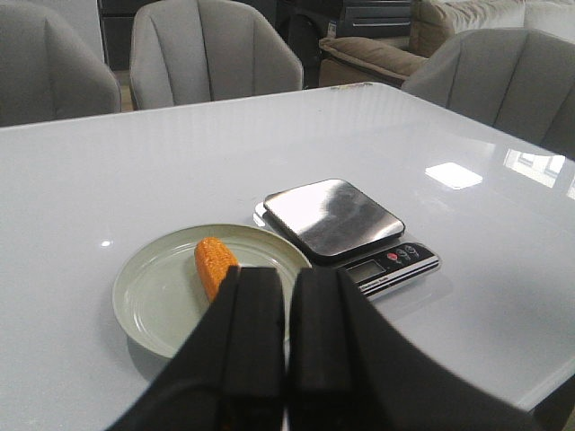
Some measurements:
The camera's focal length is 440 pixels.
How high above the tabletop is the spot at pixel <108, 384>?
0.0 cm

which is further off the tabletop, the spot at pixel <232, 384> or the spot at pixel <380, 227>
The spot at pixel <232, 384>

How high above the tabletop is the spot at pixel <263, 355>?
26.7 cm

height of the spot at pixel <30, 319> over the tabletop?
0.0 cm

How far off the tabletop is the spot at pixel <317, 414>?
26.1 cm

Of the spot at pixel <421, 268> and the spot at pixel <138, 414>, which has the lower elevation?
The spot at pixel <421, 268>

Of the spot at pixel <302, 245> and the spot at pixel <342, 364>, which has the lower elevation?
The spot at pixel <302, 245>

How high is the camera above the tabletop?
33.2 cm

